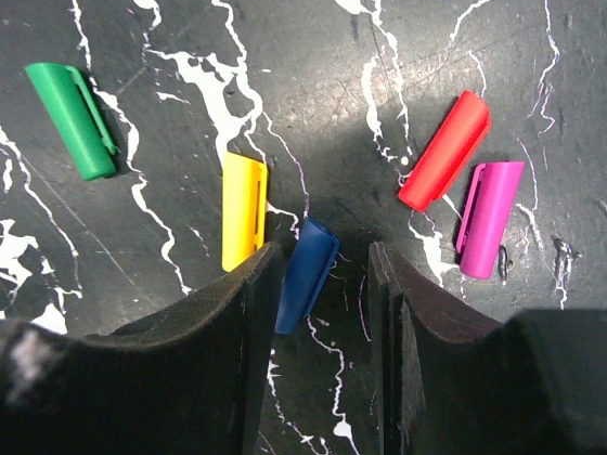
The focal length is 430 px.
[request] If x runs from the photo's left edge rightward, is the green cap seen at (x=70, y=117)'s x minus the red cap seen at (x=444, y=150)'s x negative?
[reply] Yes
[request] Which way would a fan aimed from the purple cap seen at (x=490, y=218) at the green cap seen at (x=70, y=117) push the air, left or right as seen by the camera?
[reply] Left
[request] Suppose a toss meant for the red cap seen at (x=444, y=150) hit the yellow cap seen at (x=244, y=210) instead. Did it go wide to the right or left of the target, as seen by the camera?
[reply] Left
[request] If the robot grabbed the blue cap seen at (x=306, y=275) when it meant to grab the purple cap seen at (x=490, y=218), did it err to the left or right?
[reply] Left
